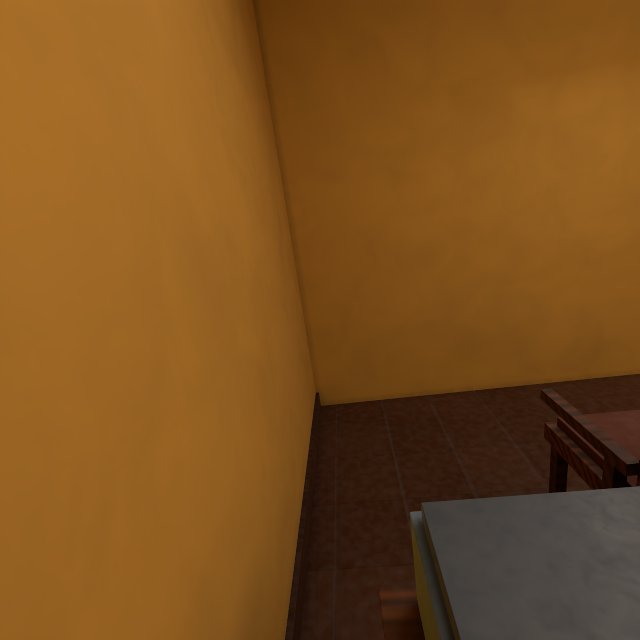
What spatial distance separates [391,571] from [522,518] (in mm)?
1089

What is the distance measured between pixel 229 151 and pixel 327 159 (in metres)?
1.22

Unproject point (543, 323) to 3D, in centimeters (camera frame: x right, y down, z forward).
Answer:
(158.8, 2.5, 252.2)

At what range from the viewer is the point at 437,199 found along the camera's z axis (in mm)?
2320

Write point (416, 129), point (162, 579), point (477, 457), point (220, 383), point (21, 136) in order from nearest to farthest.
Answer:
point (21, 136) → point (162, 579) → point (220, 383) → point (477, 457) → point (416, 129)

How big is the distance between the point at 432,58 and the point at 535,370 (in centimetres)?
219.7

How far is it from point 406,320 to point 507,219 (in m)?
0.93

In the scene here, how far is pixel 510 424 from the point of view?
7.367 feet

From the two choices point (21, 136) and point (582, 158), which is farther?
point (582, 158)

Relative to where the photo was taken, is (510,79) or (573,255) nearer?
(510,79)

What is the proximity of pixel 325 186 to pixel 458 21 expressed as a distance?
116.9 centimetres

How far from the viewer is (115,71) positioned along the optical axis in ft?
1.96

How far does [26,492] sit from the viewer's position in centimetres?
35.5

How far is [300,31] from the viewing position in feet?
6.86

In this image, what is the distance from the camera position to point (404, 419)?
8.073 ft

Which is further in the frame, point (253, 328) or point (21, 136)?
point (253, 328)

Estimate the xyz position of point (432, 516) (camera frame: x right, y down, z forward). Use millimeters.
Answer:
(202, 353, 638)

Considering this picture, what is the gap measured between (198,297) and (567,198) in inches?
97.77

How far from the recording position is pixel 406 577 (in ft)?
4.66

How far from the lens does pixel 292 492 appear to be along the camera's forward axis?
1538mm

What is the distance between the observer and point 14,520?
1.114 feet

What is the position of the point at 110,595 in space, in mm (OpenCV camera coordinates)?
(-264, 347, 447)

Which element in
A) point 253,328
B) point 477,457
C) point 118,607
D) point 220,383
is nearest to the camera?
point 118,607
